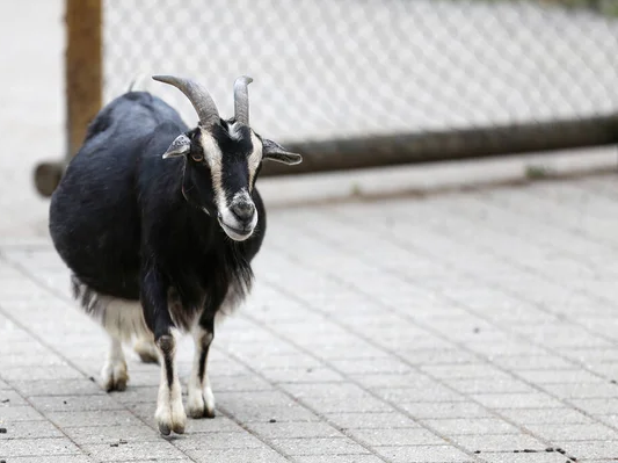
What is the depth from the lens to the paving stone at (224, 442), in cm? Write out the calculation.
Edge pixels: (173, 441), (259, 441)
Physical size parallel to the image plane: about 31.5 cm
Size in the image = 259 - 173 = 86 px
Focal length: about 2910 px
Distance = focal length * physical size / size in the image = 2910 * 31.5 / 86 = 1065.9 cm
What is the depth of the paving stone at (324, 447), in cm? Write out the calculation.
Edge pixels: (279, 446), (361, 446)
Physical size parallel to the image plane: about 29.8 cm
Size in the image = 361 - 279 = 82 px
Distance = focal length * physical size / size in the image = 2910 * 29.8 / 82 = 1057.5 cm
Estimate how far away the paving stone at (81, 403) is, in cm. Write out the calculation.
Edge pixels: (34, 403), (118, 404)
Physical size parallel to the image plane: about 33.2 cm
Size in the image = sqrt((118 - 34)^2 + (404 - 403)^2) = 84 px
Distance = focal length * physical size / size in the image = 2910 * 33.2 / 84 = 1150.1 cm
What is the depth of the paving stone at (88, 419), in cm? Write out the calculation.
Edge pixels: (49, 418), (136, 418)
Physical size parallel to the image plane: about 33.3 cm
Size in the image = 136 - 49 = 87 px
Distance = focal length * physical size / size in the image = 2910 * 33.3 / 87 = 1113.8 cm
